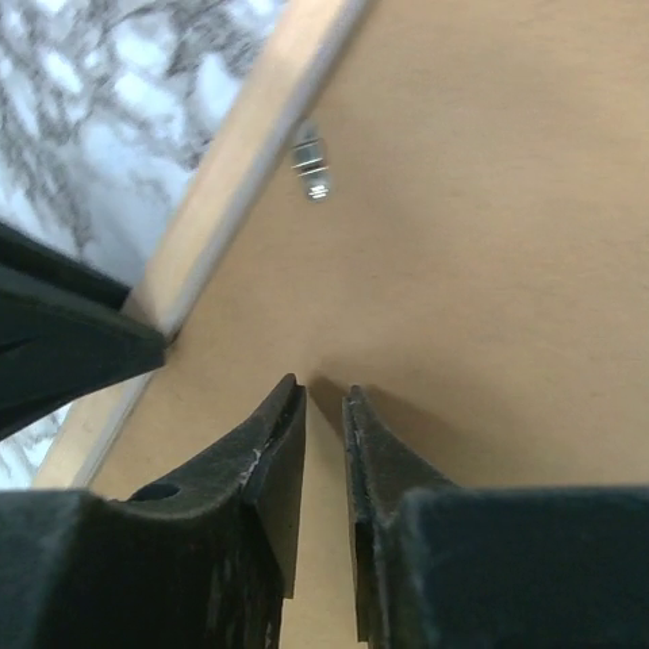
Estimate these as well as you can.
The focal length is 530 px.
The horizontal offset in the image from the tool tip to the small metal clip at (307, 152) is 0.4 cm left.
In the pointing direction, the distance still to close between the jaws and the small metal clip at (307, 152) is 5.1 cm.
